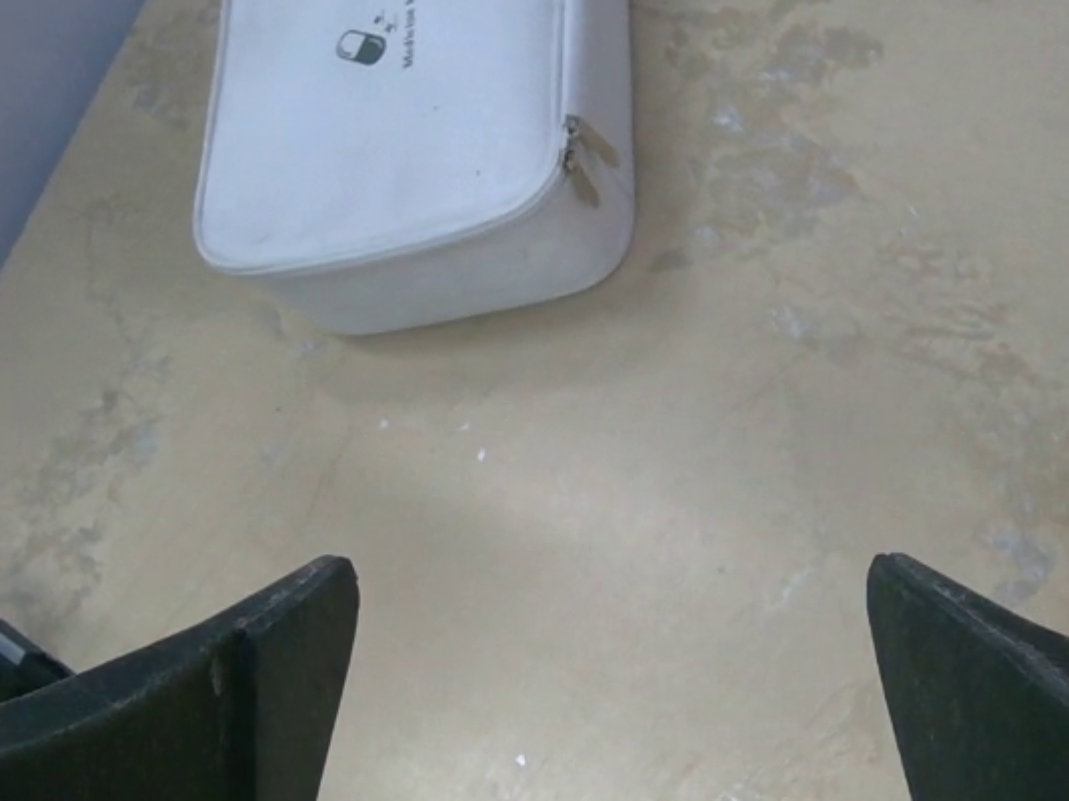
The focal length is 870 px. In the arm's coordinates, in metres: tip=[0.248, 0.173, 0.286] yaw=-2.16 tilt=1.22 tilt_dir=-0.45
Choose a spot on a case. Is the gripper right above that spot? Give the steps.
Case: pixel (419, 171)
Where the gripper would land: (833, 681)
Error right in the image ≈ -0.169 m
Error up in the image ≈ 0.246 m
Image right, in the arm's axes = (cos(yaw), sin(yaw)) = (cos(-2.16), sin(-2.16)) = (-0.556, -0.831)
Image up, in the arm's axes = (-sin(yaw), cos(yaw)) = (0.831, -0.556)
Move = error right · image right + error up · image up = -0.169 · (-0.556, -0.831) + 0.246 · (0.831, -0.556) = (0.298, 0.004) m
Target = tip + move = (0.248, 0.173) + (0.298, 0.004) = (0.546, 0.177) m
Length of the move = √(0.298² + 0.004²) = 0.298 m
Lined up (within 0.02 m)? 0.298 ≥ 0.02, so no
